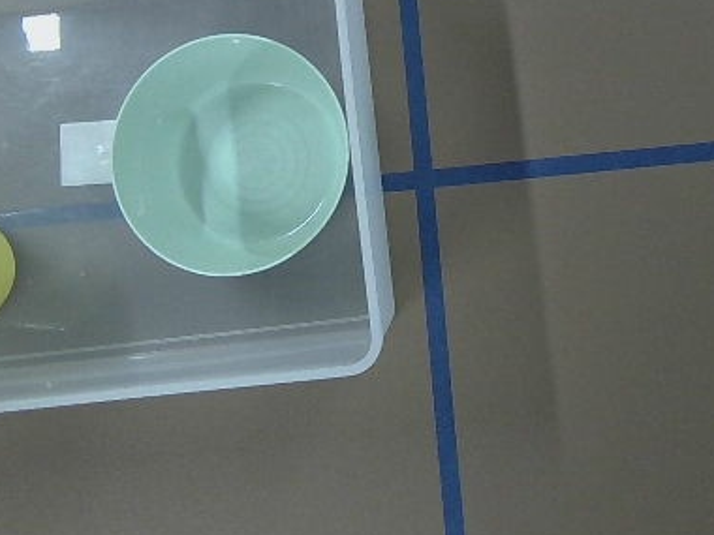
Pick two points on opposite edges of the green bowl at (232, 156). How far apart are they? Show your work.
Real size ≈ 12.2 cm
Opposite edges: (230, 34), (230, 276)
Apparent size = 276 − 34 = 242 px
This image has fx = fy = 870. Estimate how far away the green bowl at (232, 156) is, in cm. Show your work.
Depth = focal length × real size ÷ apparent size = 870 × 12.2 ÷ 242 = 43.9 cm
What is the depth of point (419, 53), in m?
0.477
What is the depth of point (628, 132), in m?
0.466
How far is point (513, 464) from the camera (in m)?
0.452
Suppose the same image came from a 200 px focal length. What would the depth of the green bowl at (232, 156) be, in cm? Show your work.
Depth = focal length × real size ÷ apparent size = 200 × 12.2 ÷ 242 = 10.1 cm
